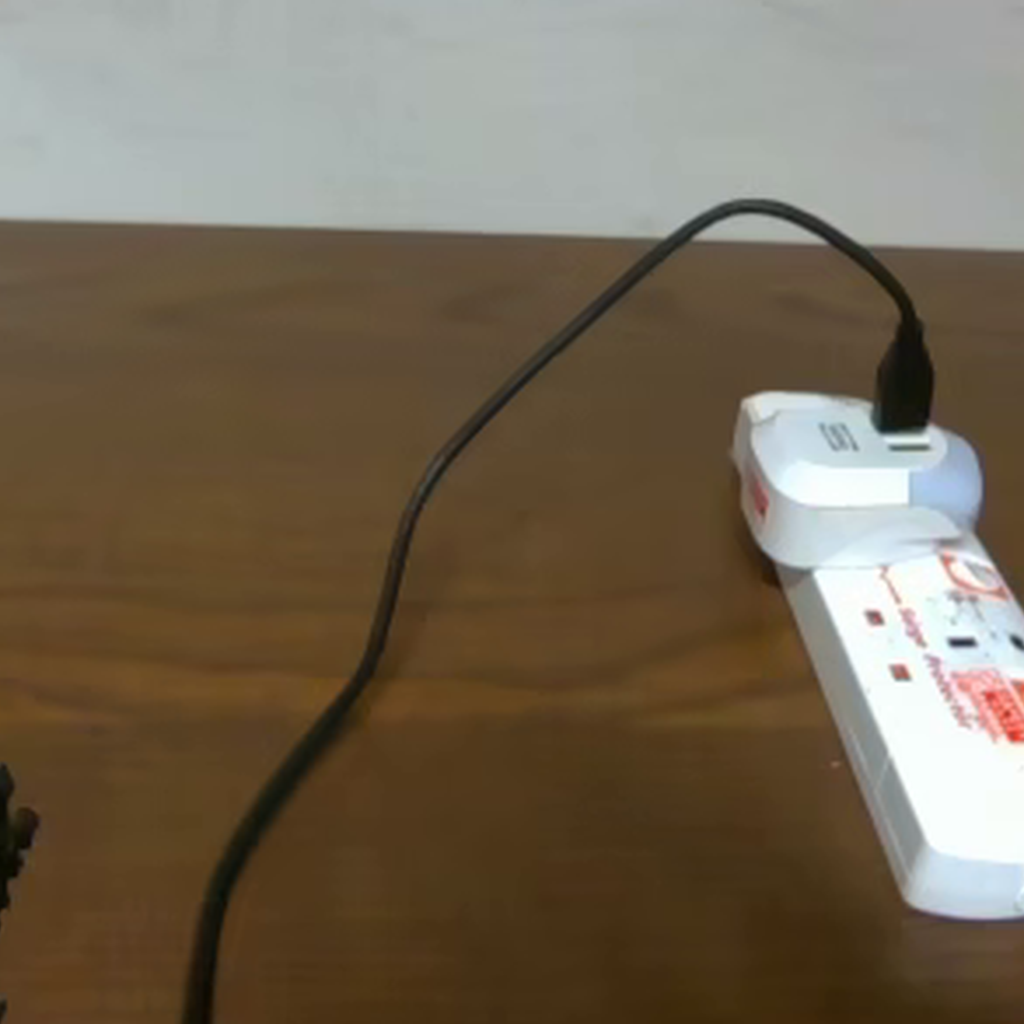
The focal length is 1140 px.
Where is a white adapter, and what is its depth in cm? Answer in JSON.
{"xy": [994, 777], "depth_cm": 27.7}
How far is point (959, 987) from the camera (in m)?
0.26
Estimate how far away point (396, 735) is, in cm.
31.3
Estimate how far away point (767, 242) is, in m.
0.63
